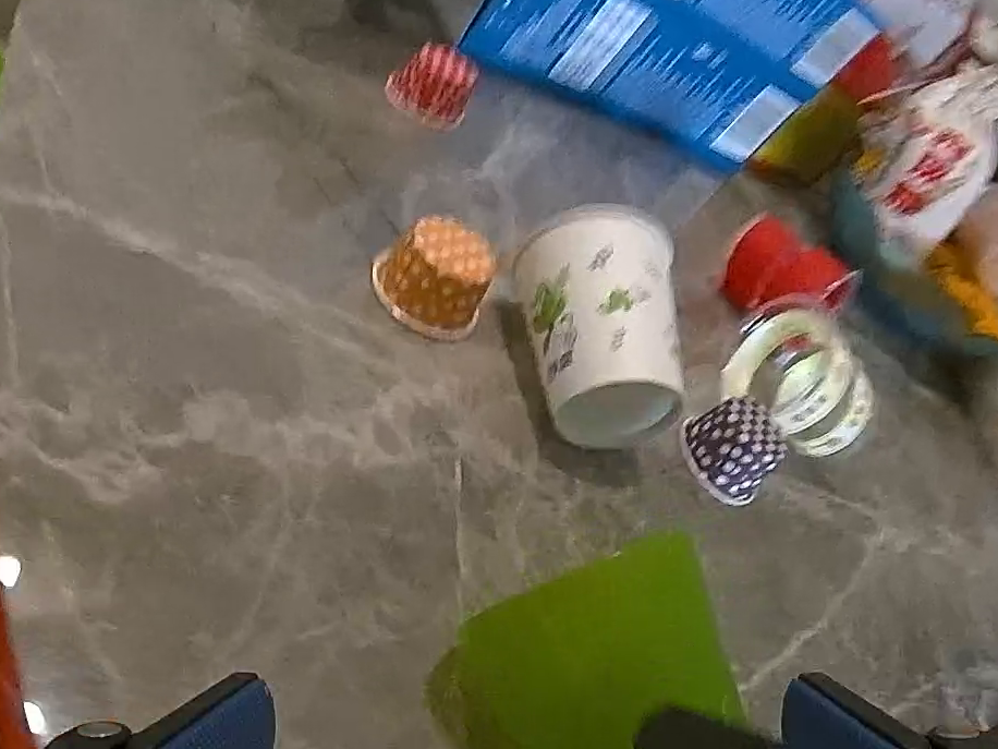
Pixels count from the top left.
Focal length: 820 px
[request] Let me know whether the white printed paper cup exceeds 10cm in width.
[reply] no
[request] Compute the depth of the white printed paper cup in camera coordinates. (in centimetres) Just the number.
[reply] 31.3
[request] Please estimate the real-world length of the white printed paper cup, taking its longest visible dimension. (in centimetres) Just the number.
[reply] 10.1
